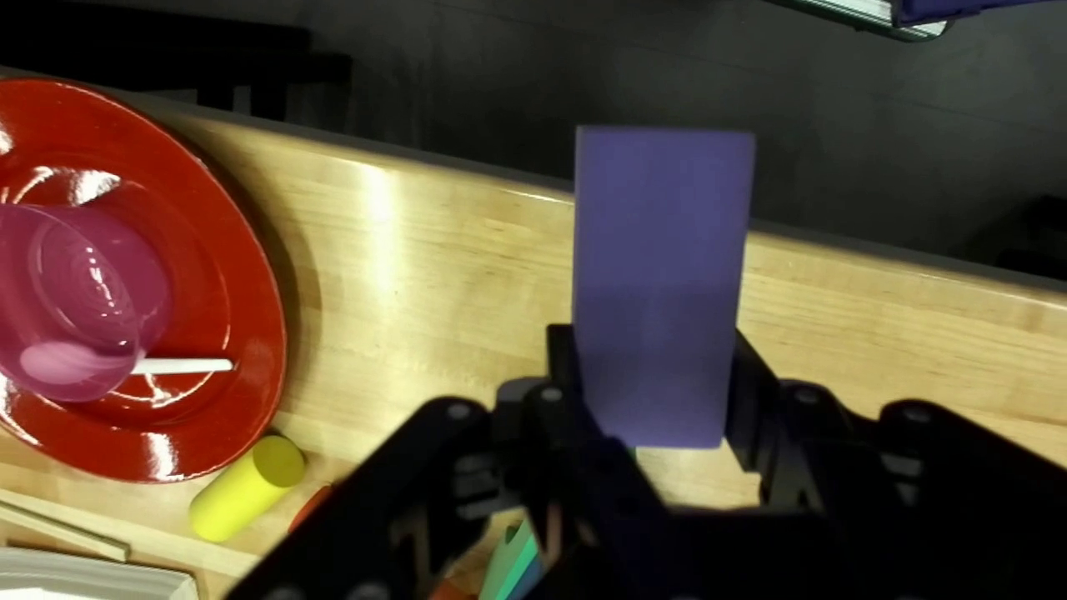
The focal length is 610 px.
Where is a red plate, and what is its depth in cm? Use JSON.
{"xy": [87, 155], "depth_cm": 34.8}
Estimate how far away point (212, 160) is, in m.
0.348
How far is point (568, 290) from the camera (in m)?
0.345
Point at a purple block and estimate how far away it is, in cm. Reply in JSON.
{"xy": [664, 177], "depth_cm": 13.1}
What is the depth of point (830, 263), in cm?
31.9
